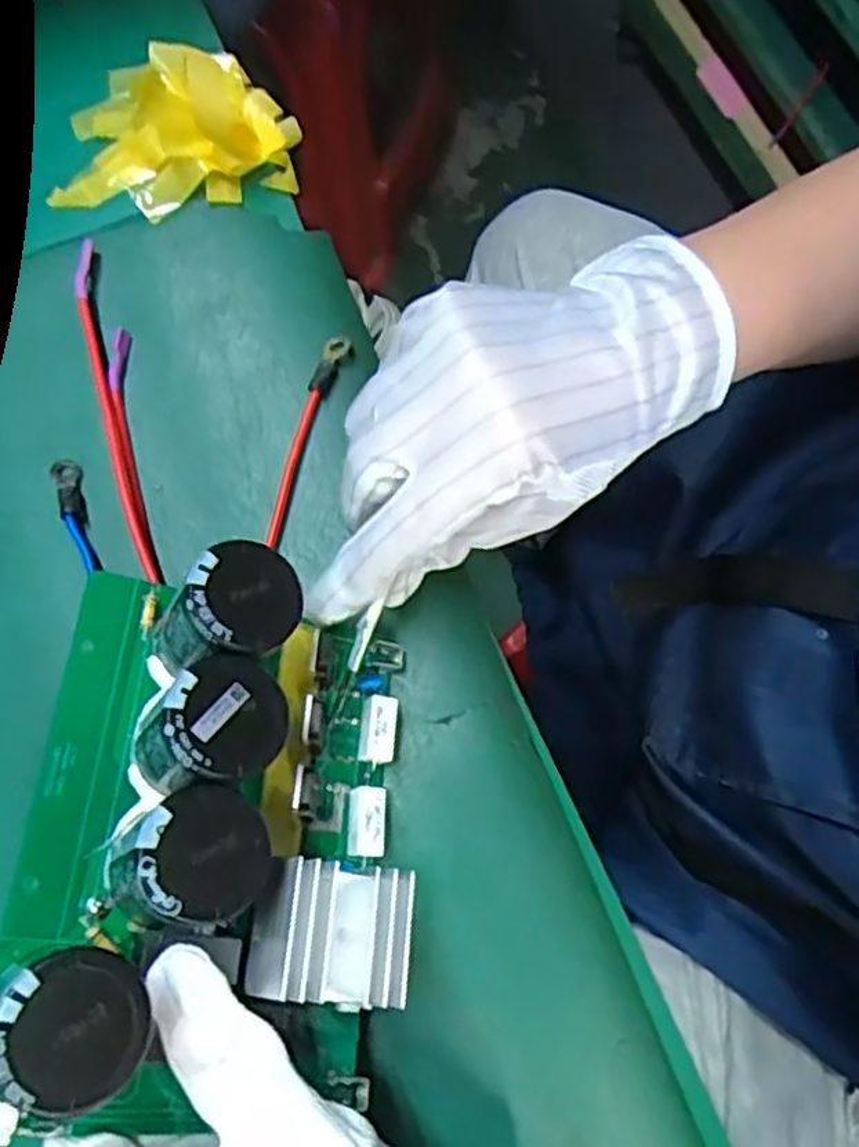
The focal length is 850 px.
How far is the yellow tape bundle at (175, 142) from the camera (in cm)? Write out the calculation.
Edges: (74, 131), (301, 131)
Actual size ≈ 10.0 cm
Size in the image = 301 − 74 = 227 px
Distance from the camera = focal length × actual size ÷ size in the image = 850 × 10.0 ÷ 227 = 37.4 cm
